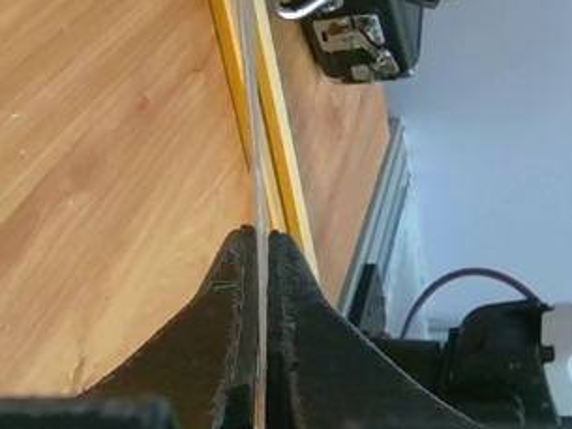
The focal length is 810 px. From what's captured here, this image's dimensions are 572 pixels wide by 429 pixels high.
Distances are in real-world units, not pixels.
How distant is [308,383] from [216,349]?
0.045 ft

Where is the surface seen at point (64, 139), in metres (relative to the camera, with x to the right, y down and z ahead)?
(-0.074, -0.025, 0.270)

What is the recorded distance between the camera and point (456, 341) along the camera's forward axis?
1.927ft

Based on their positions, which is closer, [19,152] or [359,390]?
[359,390]

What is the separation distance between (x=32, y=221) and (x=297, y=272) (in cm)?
15.8

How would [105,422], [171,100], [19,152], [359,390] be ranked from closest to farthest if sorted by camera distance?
[105,422], [359,390], [19,152], [171,100]

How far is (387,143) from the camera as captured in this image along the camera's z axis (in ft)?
2.572

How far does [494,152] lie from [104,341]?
2.055ft

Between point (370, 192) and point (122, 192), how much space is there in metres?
0.425

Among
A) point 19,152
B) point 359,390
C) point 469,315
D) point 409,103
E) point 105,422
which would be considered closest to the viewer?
point 105,422

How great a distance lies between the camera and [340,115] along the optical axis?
61.4 cm

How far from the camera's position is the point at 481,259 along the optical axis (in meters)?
0.935

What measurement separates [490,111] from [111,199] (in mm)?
592

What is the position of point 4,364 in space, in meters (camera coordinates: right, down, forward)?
(-0.084, 0.044, 0.243)

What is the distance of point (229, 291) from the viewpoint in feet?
0.365

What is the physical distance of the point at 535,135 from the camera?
82.0 centimetres

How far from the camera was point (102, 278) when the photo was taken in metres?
0.294

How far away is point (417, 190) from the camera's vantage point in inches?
35.30

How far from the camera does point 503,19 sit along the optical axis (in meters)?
0.751

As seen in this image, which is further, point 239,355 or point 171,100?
point 171,100

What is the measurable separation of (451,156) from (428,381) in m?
0.339

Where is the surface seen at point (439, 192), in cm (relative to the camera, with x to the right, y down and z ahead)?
(16.7, -2.6, 89.2)
